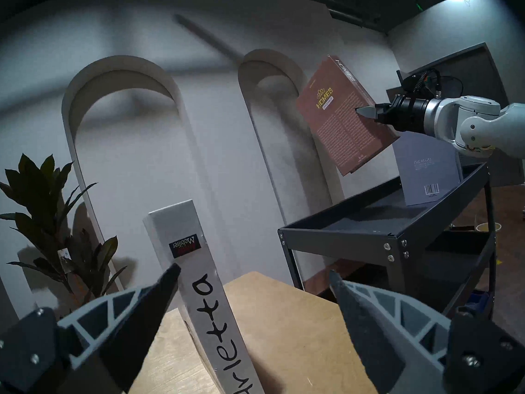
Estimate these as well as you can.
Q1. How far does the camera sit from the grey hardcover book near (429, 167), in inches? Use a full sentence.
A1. The grey hardcover book near (429, 167) appears at a camera distance of 23.0 inches.

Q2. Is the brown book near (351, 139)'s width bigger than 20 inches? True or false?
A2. false

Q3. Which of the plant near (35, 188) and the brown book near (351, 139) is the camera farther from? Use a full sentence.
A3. Of the plant near (35, 188) and the brown book near (351, 139), the one sitting further away is the plant.

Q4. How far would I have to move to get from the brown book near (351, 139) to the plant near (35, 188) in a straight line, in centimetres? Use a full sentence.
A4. Between the brown book near (351, 139) and the plant near (35, 188), the distance is 132.4 centimetres.

